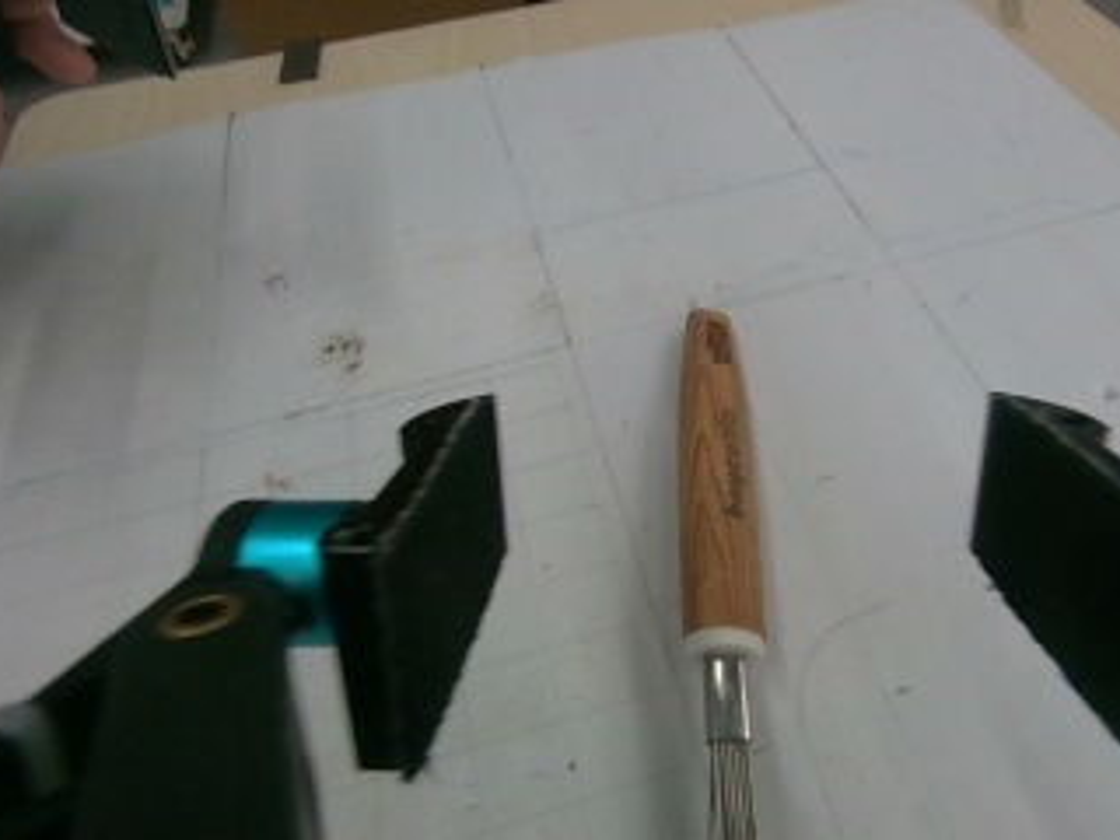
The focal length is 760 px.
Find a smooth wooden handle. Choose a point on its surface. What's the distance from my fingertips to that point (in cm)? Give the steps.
Where the fingertips would meet: at (721, 463), depth ~ 11.2 cm
Smooth wooden handle: at (715, 453), depth ~ 21.3 cm
Forward = object depth - fingertip depth = 21.3 - 11.2 = 10.1 cm
Right of the fingertips ~ 0.6 cm
Down from the fingertips ~ 0.3 cm
Distance = sqrt(forward**2 + right**2 + down**2) = sqrt(10.1**2 + 0.6**2 + 0.3**2) = 10.1 cm
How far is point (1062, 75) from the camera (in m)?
0.365
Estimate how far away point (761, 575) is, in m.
0.196
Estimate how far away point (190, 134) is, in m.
0.356
